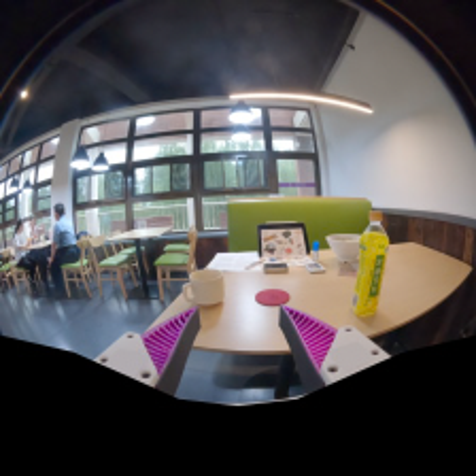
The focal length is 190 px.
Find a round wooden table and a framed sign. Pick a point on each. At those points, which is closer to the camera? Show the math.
Round wooden table: pixel (319, 298), depth ~ 44.2 cm
Framed sign: pixel (281, 241), depth ~ 90.7 cm
Compare the depths: 44.2 < 90.7
Closer to the camera: round wooden table
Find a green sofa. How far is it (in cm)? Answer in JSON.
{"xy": [298, 217], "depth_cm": 148.8}
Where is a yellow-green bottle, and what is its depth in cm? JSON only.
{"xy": [372, 266], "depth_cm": 29.7}
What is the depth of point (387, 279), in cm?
45.5
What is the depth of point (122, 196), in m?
3.04
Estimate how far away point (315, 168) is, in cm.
320.3
